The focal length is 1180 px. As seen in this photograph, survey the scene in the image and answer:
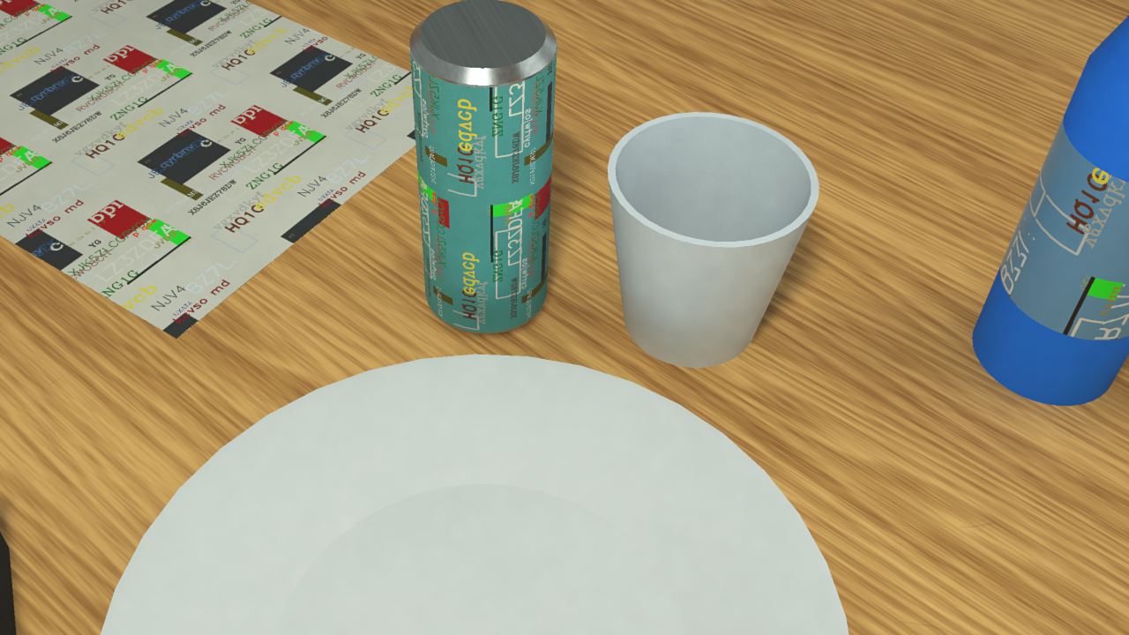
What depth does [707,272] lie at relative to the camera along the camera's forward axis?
440 millimetres

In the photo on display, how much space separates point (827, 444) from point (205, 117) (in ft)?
1.15

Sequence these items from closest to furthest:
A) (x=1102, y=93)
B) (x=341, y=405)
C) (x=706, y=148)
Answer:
(x=1102, y=93)
(x=341, y=405)
(x=706, y=148)

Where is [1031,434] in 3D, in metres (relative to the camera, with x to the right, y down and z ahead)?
(0.189, 0.047, 0.476)

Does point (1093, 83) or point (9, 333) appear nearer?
point (1093, 83)

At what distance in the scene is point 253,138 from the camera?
58.8 cm

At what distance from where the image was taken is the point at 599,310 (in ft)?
1.69

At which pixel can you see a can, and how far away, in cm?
(484, 160), 43.0 cm

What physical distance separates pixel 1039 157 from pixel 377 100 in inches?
13.48

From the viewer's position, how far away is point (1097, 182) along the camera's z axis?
0.41m

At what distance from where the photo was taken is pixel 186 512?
0.41 meters

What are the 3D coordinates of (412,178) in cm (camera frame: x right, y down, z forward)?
(-7.4, -6.8, 57.2)

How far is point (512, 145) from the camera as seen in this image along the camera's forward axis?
428mm

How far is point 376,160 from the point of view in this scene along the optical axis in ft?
1.90

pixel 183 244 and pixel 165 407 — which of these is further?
pixel 183 244

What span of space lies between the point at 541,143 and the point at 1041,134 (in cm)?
31.6

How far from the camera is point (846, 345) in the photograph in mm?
506

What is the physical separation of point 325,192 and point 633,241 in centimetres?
18.3
